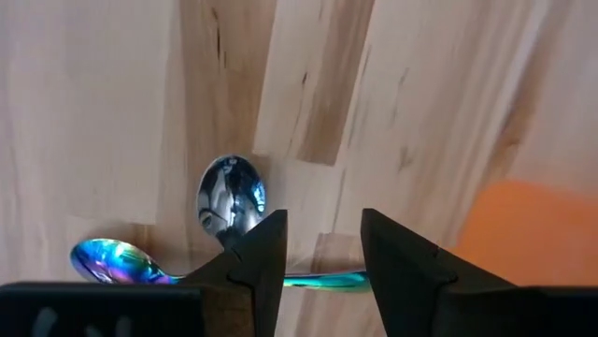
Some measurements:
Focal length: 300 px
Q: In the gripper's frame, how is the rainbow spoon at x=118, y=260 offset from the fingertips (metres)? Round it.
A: Go 0.10 metres to the left, 0.04 metres down and 0.03 metres forward.
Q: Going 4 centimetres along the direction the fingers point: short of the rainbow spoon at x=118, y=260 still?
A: Nope.
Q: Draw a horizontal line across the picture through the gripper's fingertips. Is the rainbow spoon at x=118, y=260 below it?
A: Yep.
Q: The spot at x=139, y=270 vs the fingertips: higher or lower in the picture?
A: The spot at x=139, y=270 is lower in the picture.
